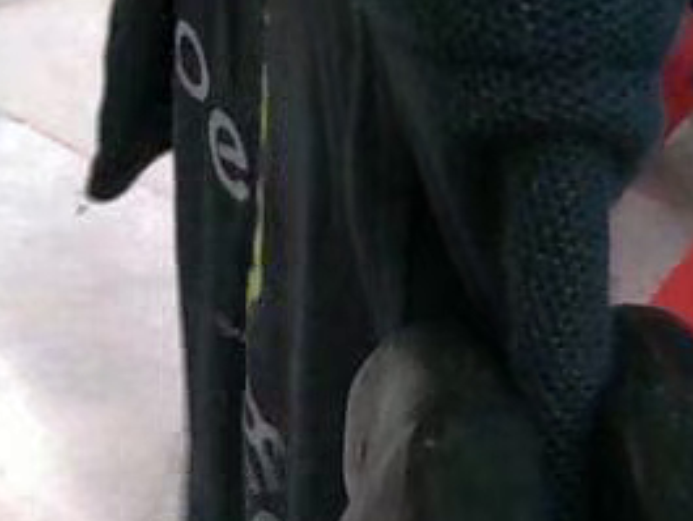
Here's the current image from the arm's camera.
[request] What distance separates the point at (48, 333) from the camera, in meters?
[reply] 0.769m.
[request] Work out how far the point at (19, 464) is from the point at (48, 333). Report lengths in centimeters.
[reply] 10.2cm.
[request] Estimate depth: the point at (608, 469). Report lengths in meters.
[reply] 0.066m.
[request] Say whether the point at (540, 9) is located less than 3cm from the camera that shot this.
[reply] No.
